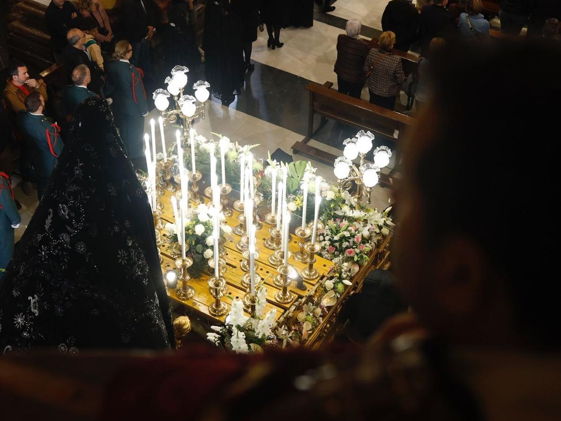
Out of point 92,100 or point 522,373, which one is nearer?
point 522,373

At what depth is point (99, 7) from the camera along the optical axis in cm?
883

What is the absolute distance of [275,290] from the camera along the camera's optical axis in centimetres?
566

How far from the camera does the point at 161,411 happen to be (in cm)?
43

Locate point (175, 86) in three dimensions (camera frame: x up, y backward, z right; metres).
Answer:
(1.03, -7.04, -0.88)

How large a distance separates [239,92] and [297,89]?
0.68 meters

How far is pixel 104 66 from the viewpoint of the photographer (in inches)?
336

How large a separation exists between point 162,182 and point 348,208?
1.45 metres

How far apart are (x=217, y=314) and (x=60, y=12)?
4.58 metres

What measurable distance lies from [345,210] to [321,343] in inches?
47.3

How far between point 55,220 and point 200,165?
5.58 metres

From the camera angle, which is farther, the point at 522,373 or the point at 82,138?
the point at 82,138

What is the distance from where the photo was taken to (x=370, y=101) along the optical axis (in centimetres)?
897

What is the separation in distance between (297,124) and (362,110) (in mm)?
1045

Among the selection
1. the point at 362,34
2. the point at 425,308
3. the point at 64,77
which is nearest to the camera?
the point at 425,308

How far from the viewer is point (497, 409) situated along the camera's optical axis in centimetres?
40

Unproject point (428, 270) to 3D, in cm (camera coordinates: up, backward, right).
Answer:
(-3, -49, 8)

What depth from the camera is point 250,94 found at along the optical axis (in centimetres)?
976

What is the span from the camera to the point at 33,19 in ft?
31.4

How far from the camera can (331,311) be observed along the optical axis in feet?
17.5

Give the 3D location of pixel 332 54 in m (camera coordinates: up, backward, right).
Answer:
(1.94, -10.59, 0.64)

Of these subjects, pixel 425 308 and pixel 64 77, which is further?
pixel 64 77

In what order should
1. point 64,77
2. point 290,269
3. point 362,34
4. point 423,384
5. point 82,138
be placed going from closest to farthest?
point 423,384 → point 82,138 → point 290,269 → point 64,77 → point 362,34
